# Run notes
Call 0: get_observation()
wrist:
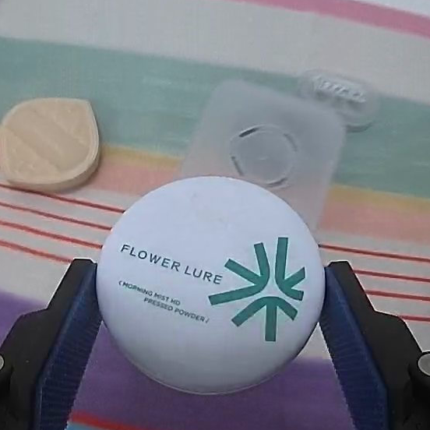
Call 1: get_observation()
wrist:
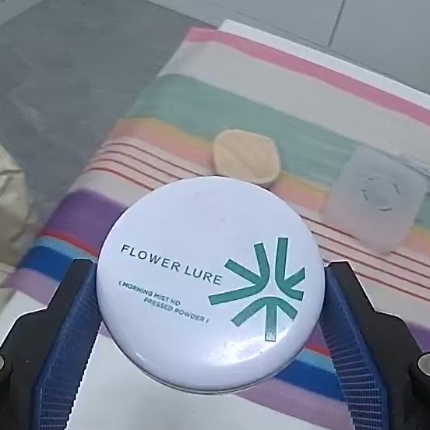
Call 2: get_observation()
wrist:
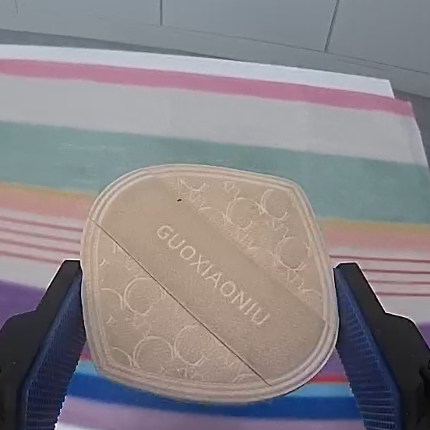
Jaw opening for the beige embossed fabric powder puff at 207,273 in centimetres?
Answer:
5.9 cm
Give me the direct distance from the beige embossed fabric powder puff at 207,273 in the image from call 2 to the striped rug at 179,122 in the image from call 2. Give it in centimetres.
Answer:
42.8 cm
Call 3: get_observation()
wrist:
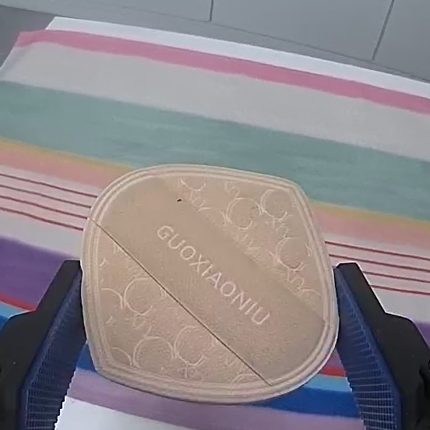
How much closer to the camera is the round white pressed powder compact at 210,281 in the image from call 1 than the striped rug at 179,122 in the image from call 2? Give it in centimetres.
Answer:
42.3 cm
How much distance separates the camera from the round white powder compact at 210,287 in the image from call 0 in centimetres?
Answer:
10.6 cm
